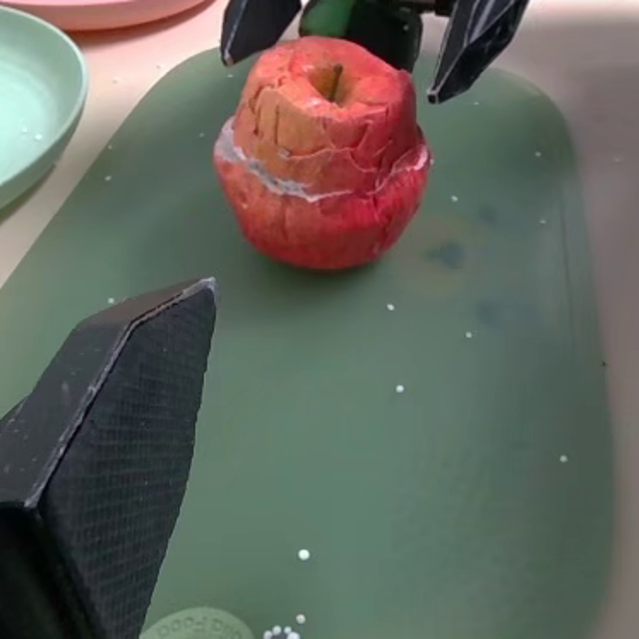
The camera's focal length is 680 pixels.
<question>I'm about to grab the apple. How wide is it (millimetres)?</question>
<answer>67 mm</answer>
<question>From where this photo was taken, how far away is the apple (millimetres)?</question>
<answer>204 mm</answer>
